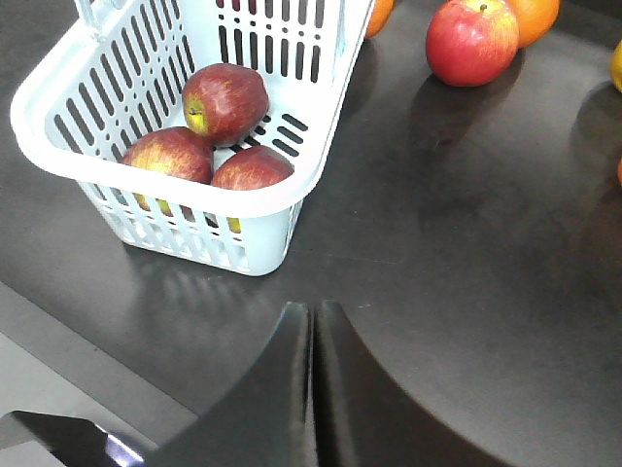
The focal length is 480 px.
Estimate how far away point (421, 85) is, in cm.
54.4
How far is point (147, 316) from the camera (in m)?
0.379
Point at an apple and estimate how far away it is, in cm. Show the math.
Position in the image: (471, 41)
Edge pixels: (426, 43), (517, 43)
Span in the image = 517 - 426 = 91 px
Real span ≈ 8.5 cm
Depth = focal length · real span / span in the image = 480 · 8.5 / 91 = 44.8 cm
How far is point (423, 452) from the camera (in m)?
0.061
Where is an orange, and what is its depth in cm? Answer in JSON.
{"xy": [536, 26], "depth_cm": 50.6}
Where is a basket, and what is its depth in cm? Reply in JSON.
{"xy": [107, 87], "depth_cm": 36.6}
